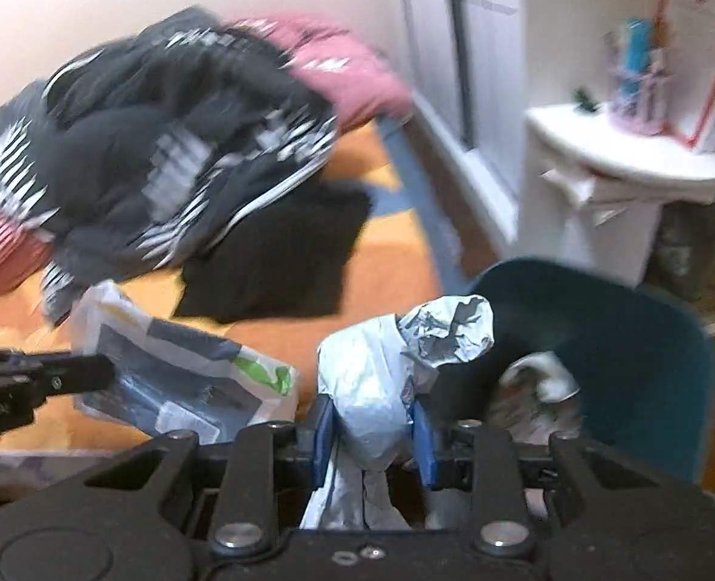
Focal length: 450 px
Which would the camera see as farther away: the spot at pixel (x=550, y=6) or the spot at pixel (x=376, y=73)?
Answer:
The spot at pixel (x=376, y=73)
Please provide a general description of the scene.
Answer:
A gripper holds a crumpled, silvery-white wrapper beside a dark teal bin that already contains some crumpled material. To the left, a heap of dark clothing with white stripes and a clear plastic package lie on an orange cover, with a pink item behind them. A white surface at the right holds a container of pens.
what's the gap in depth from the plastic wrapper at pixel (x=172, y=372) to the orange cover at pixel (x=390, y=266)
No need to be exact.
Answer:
30 centimetres
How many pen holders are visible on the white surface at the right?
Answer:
One pen holder.
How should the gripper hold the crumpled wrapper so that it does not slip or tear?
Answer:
It should grip a thick, bunched part of the wrapper with gentle but steady pressure.
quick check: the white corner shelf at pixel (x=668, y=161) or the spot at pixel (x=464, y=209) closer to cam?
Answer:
The white corner shelf at pixel (x=668, y=161)
